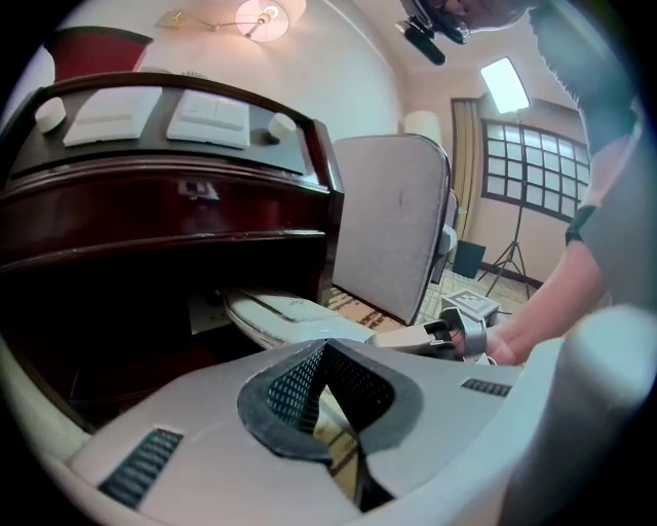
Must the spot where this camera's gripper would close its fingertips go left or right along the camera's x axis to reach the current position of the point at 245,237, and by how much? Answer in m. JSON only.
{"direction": "left", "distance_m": 0.095}

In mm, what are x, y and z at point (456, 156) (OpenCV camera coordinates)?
(1606, -1279, 1378)

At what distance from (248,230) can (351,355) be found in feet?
0.511

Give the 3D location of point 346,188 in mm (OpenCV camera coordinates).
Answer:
(86, -307, 632)

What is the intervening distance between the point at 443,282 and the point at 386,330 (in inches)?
33.13

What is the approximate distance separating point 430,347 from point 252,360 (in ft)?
0.609

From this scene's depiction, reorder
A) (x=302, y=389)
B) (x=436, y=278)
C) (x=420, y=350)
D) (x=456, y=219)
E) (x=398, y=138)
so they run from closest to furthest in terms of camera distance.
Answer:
(x=302, y=389)
(x=420, y=350)
(x=398, y=138)
(x=456, y=219)
(x=436, y=278)

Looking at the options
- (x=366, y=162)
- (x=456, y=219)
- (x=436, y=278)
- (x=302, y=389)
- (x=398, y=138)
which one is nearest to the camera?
(x=302, y=389)

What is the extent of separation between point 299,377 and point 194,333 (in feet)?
0.901

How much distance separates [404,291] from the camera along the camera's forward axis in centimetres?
49.2

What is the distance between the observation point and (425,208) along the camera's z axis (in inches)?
16.17

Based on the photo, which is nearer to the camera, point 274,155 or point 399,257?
point 274,155

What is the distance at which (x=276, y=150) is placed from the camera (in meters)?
0.172

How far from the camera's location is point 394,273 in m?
0.514

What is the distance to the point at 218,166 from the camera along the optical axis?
0.391 ft

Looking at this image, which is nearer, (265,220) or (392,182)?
(265,220)

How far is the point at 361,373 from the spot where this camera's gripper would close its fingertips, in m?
0.045

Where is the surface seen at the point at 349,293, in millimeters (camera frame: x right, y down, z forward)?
(104, 151, 687)

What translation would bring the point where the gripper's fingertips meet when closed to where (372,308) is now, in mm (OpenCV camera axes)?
(176, 144, 489)

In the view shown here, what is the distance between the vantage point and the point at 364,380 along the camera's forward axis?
6.3 centimetres

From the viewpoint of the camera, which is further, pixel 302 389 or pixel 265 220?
pixel 265 220

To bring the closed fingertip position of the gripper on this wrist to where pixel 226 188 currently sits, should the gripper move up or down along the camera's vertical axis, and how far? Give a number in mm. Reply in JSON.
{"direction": "up", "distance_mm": 124}

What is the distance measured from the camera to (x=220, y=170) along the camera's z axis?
0.394 feet

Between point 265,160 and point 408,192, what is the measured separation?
0.447 m

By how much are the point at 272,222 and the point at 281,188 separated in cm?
4.2

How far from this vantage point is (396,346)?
0.160 m

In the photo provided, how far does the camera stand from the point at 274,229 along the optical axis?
184mm
